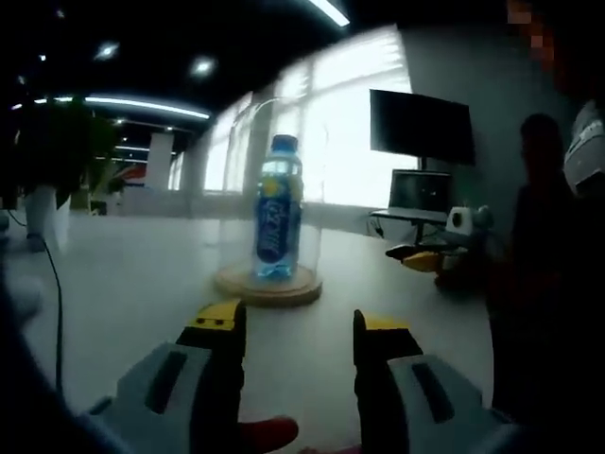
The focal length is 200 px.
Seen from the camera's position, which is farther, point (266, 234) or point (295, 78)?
point (295, 78)

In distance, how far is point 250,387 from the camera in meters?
0.10

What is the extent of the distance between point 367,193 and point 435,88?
101.7 centimetres

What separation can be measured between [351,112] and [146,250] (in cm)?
175.4

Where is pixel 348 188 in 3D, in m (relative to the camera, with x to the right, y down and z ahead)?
(0.342, -0.257, 1.584)

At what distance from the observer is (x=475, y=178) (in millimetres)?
843

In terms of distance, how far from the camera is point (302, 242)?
298 mm

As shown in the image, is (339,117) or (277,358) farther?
(339,117)

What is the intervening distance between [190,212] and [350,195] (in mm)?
1172

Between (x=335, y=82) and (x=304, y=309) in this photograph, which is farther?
(x=335, y=82)

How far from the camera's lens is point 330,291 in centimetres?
28.8

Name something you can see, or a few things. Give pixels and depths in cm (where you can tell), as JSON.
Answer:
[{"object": "clear glass dome cover", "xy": [274, 180]}, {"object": "white table", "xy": [142, 284], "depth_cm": 20.2}, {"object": "laptop", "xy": [419, 194], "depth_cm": 96.5}, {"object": "Mizone bottle", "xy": [278, 209], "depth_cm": 26.8}, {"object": "cable", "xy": [60, 314]}, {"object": "dark monitor", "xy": [421, 125], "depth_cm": 84.9}]

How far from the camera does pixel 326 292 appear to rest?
28.1 cm

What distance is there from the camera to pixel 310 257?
30.9cm

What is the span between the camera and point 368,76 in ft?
4.61

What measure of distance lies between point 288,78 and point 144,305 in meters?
2.89

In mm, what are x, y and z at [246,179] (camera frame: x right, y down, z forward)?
(-86, -59, 275)

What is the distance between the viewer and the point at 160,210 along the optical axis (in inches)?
35.02
